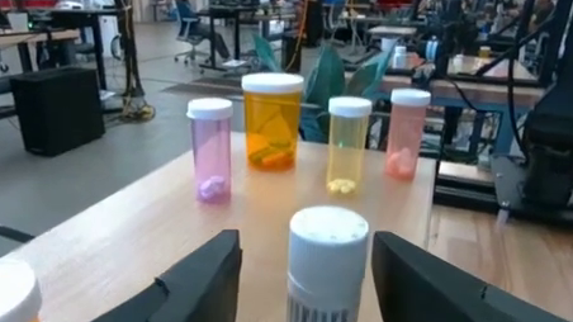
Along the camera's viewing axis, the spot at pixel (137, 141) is 3.38 m out.
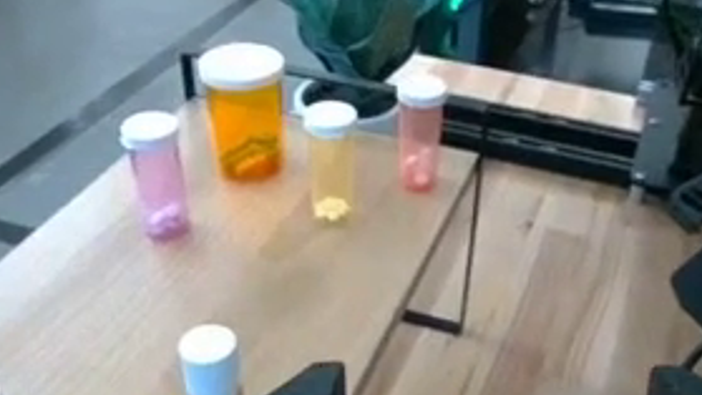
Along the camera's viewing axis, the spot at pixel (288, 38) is 3.08 m out.
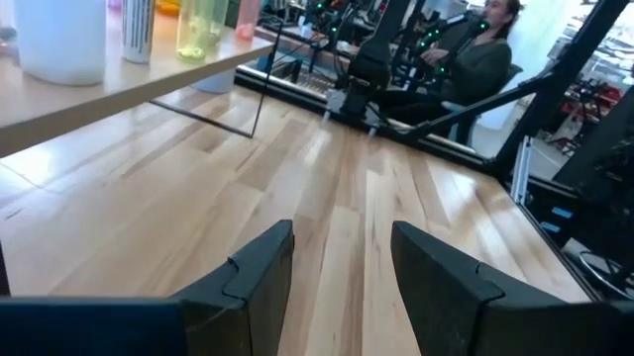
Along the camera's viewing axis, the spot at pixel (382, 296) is 0.31 m out.
